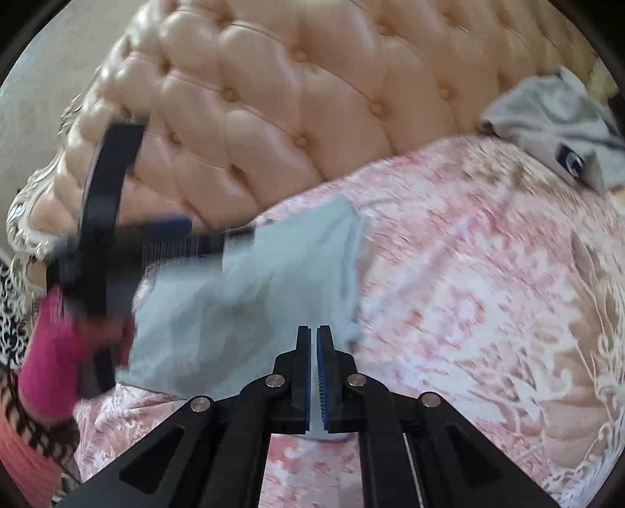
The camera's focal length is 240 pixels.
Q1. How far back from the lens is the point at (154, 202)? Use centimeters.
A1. The point at (154, 202) sits 42.9 cm from the camera.

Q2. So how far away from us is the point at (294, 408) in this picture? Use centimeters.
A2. Measured from the camera, the point at (294, 408) is 6.6 cm away.

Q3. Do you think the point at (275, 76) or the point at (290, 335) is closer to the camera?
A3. Looking at the point at (275, 76) and the point at (290, 335), the camera sits closer to the point at (290, 335).

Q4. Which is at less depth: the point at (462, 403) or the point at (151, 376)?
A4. Of the two, the point at (462, 403) and the point at (151, 376), the one nearest the camera is the point at (462, 403).

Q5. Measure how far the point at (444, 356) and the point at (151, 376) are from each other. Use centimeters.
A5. The actual distance between the point at (444, 356) and the point at (151, 376) is close to 28.3 cm.

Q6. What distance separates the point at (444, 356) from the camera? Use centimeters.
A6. The point at (444, 356) is at a depth of 11.4 cm.

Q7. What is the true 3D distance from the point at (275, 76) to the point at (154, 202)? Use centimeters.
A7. Straight-line distance, the point at (275, 76) to the point at (154, 202): 35.8 cm.

